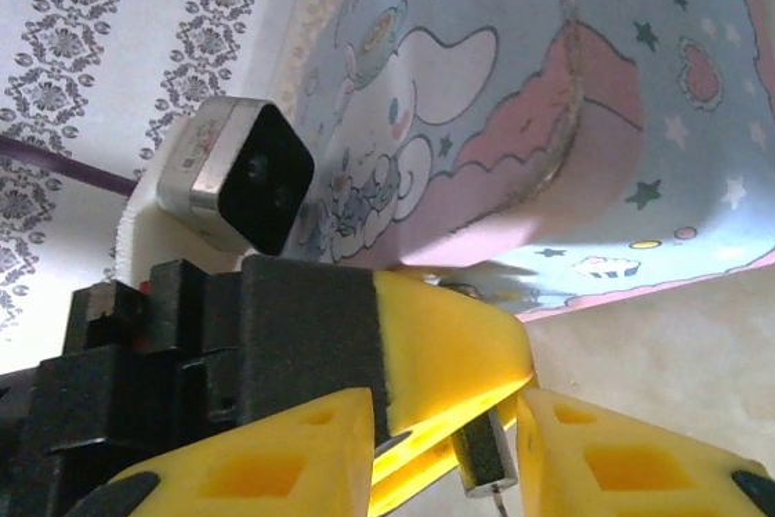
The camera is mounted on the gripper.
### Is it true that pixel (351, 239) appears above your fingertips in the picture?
yes

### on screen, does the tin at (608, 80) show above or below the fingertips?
above

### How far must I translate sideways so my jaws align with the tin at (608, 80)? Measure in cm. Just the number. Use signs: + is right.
+2.7

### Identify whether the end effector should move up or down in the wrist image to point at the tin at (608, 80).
up

